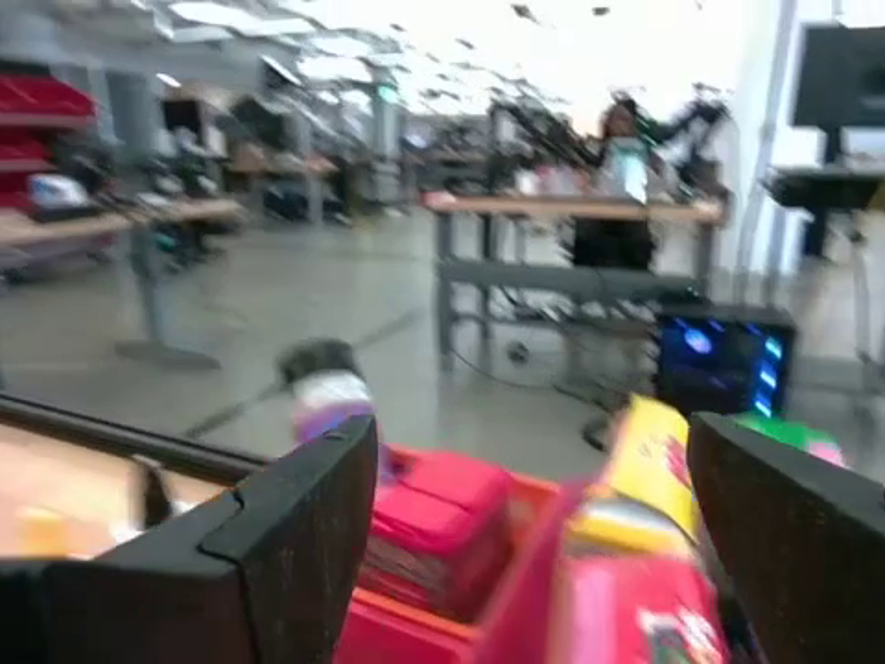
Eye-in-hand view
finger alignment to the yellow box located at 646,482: Right: 4.1 centimetres, then down: 4.8 centimetres.
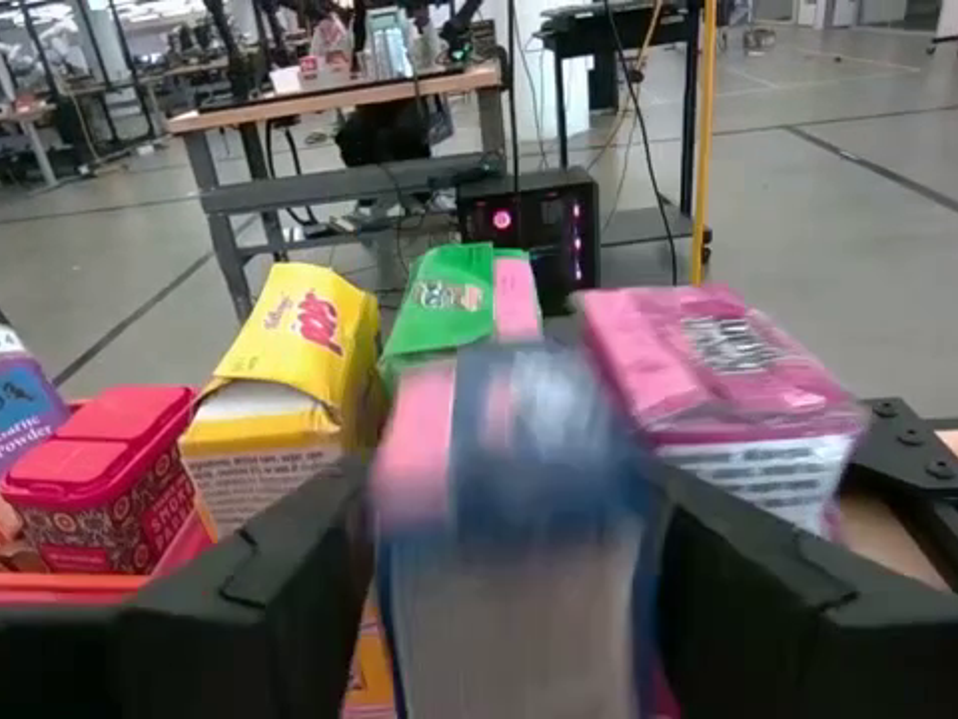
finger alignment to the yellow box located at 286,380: Left: 4.2 centimetres, then up: 0.2 centimetres.
